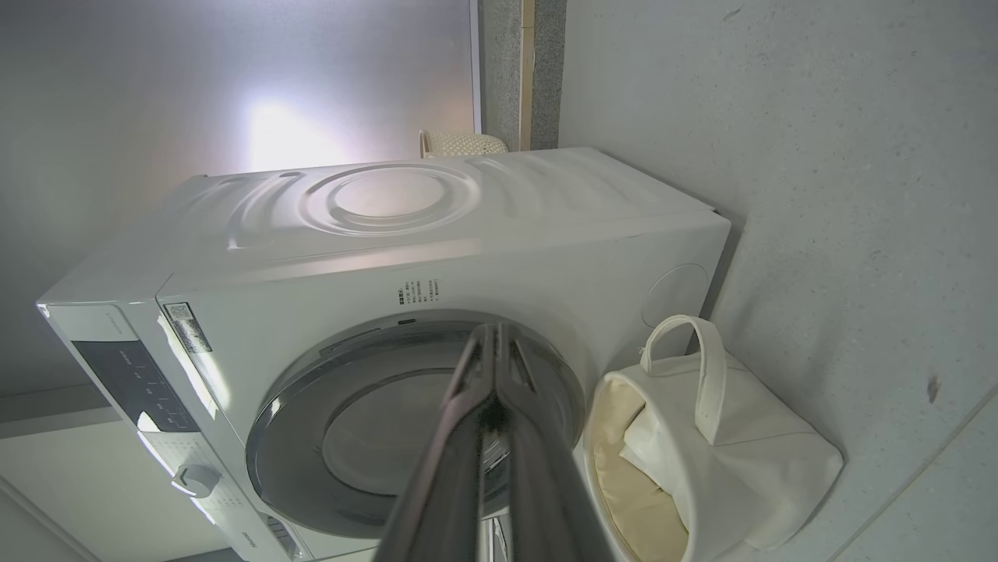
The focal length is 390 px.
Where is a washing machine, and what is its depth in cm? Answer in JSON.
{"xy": [265, 321], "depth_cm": 38.3}
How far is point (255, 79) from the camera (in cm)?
97.2
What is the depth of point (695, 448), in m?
0.388
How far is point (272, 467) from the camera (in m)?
0.493
